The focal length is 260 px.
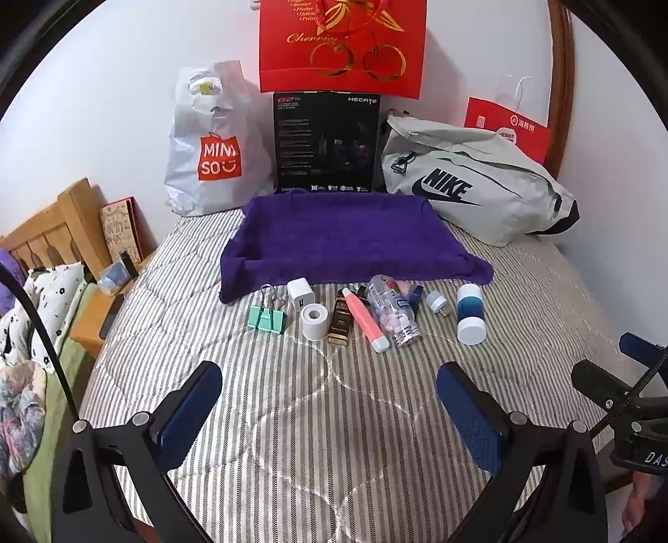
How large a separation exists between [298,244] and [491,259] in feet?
1.126

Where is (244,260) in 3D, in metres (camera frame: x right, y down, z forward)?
(-0.110, -0.038, 0.316)

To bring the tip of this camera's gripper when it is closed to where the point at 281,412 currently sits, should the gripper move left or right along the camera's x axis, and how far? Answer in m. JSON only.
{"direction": "left", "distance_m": 0.046}

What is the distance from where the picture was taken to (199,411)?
0.273ft

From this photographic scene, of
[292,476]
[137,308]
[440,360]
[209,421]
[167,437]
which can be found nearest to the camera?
[167,437]

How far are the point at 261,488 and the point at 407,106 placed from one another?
0.701 meters

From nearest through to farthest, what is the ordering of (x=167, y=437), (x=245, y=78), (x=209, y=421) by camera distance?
1. (x=167, y=437)
2. (x=209, y=421)
3. (x=245, y=78)

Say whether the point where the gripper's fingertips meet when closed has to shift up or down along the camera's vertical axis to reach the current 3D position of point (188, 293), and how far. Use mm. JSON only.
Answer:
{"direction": "up", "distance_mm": 30}

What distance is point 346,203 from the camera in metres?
0.471

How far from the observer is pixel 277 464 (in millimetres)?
183

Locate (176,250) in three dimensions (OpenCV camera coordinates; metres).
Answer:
(-0.279, -0.072, 0.403)

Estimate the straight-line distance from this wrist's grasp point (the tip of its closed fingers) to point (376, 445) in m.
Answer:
0.130

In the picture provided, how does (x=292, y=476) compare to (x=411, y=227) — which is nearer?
(x=292, y=476)

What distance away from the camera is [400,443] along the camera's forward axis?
0.645 feet

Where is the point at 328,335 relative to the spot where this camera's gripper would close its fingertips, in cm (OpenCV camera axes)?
(-0.2, 1.5, 14.6)

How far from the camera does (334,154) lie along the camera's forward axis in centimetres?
47.8

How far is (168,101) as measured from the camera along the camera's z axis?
1.376ft

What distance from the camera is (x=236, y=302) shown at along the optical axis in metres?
0.319

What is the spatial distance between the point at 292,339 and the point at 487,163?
0.457 meters

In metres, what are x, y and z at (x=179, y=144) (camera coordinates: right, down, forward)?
(-0.294, -0.284, 0.377)

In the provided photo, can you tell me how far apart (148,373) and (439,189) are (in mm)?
554

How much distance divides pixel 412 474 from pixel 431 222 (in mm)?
392

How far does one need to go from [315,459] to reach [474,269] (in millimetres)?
323

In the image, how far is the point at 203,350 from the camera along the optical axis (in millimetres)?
265

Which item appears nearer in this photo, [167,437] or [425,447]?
[167,437]

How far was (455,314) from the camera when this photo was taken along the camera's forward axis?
30.7cm

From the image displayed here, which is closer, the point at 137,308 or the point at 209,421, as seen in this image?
the point at 209,421
